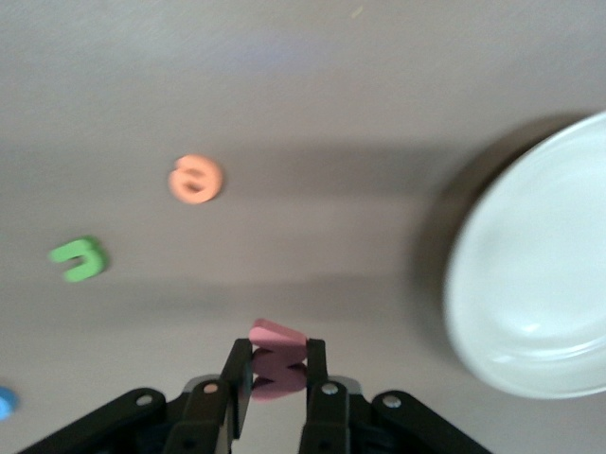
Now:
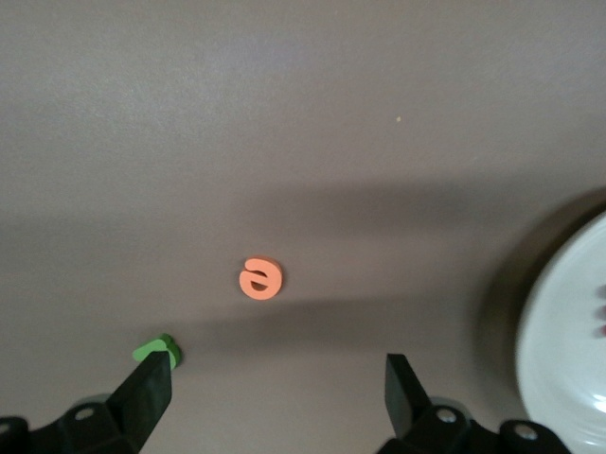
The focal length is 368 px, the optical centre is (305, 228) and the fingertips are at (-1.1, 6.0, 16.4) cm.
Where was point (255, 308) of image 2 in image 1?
[186, 212]
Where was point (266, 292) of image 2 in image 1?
[199, 196]
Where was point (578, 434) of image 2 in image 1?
[491, 355]
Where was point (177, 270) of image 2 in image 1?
[101, 163]
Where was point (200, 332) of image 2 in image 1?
[126, 234]
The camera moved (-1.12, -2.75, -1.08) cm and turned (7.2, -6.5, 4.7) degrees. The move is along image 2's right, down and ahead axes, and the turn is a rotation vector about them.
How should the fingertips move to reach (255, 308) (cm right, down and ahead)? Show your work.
Same point in image 1: (186, 212)
Lens distortion: small
With the camera's turn undone = (186, 212) rotated by (-7.2, 6.5, -4.7) degrees = (231, 266)
Parallax in y = 266 − 308 = -42 px
Pixels from centre = 266 − 228 = 38 px
Depth = (focal length × move down − pixels from centre × move ahead) ÷ parallax = (368 × (-2.75) − 38 × (-1.08)) ÷ (-42) = (-1012 − (-41.04)) ÷ (-42) = -970.96 ÷ (-42) = 23.1 cm
Right of the camera = (x − centre x) × depth ÷ focal length = (255 − 305) × 23.1 ÷ 368 = -3.1 cm
Down from the camera = (y − centre y) × depth ÷ focal length = (308 − 228) × 23.1 ÷ 368 = 5.0 cm
Offset = (right, down, depth) − fingertips = (-3.1, 5.0, 23.1) − (-1.1, 6.0, 16.4) = (-2.0, -1.0, 6.7) cm
Between the fingers? no
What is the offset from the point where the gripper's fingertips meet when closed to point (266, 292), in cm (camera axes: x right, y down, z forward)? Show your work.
Same point in image 1: (199, 196)
Lens distortion: small
With the camera's turn undone = (199, 196) rotated by (-7.2, 6.5, -4.7) degrees = (243, 249)
Parallax in y = 249 − 292 = -43 px
Pixels from centre = 249 − 228 = 21 px
Depth = (focal length × move down − pixels from centre × move ahead) ÷ parallax = (368 × (-2.75) − 21 × (-1.08)) ÷ (-43) = (-1012 − (-22.68)) ÷ (-43) = -989.32 ÷ (-43) = 23.0 cm
Right of the camera = (x − centre x) × depth ÷ focal length = (266 − 305) × 23.0 ÷ 368 = -2.4 cm
Down from the camera = (y − centre y) × depth ÷ focal length = (292 − 228) × 23.0 ÷ 368 = 4.0 cm
Offset = (right, down, depth) − fingertips = (-2.4, 4.0, 23.0) − (-1.1, 6.0, 16.4) = (-1.3, -2.0, 6.6) cm
Between the fingers? no
